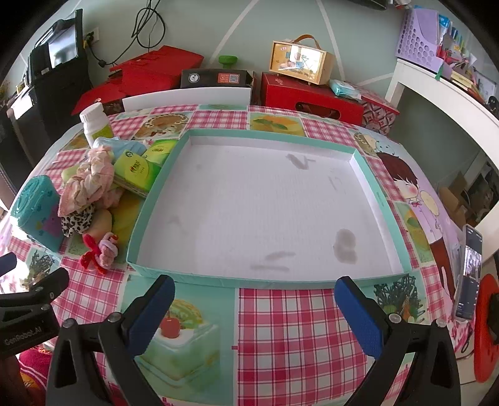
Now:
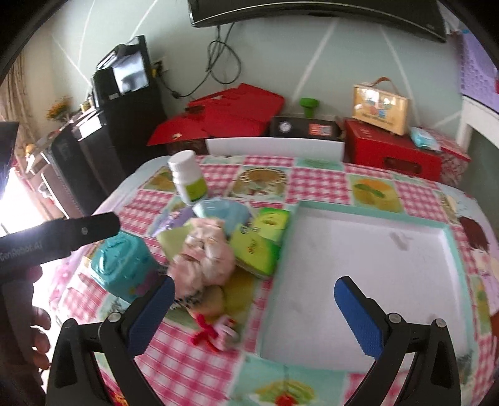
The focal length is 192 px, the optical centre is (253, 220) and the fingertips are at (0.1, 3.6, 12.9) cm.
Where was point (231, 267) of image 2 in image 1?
[109, 181]
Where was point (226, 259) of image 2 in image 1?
[106, 174]
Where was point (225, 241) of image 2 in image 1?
[111, 163]
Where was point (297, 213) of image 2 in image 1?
[183, 140]
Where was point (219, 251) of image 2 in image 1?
[101, 168]
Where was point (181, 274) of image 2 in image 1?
[68, 191]
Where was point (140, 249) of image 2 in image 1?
[45, 183]
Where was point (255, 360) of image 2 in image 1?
[137, 277]
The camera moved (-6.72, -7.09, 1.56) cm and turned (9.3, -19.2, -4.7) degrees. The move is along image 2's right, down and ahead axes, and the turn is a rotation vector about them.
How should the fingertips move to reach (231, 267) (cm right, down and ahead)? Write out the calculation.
In image 1: (109, 181)
Lens distortion: too large to triangulate
Estimated depth ≈ 19.6 cm
Right of the camera ≈ -2.2 cm
Down from the camera ≈ 5.0 cm
Offset = (right, down, depth) − fingertips = (-2.2, 5.0, 19.6) − (0.1, 3.6, 12.9) = (-2.3, 1.4, 6.7) cm
Between the fingers? no
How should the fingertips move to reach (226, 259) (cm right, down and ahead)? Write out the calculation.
In image 1: (106, 174)
Lens distortion: too large to triangulate
Estimated depth ≈ 19.4 cm
Right of the camera = (x − centre x) × depth ÷ focal length = (226 − 253) × 19.4 ÷ 192 = -2.7 cm
Down from the camera = (y − centre y) × depth ÷ focal length = (259 − 220) × 19.4 ÷ 192 = 3.9 cm
Offset = (right, down, depth) − fingertips = (-2.7, 3.9, 19.4) − (0.1, 3.6, 12.9) = (-2.8, 0.3, 6.5) cm
Between the fingers? no
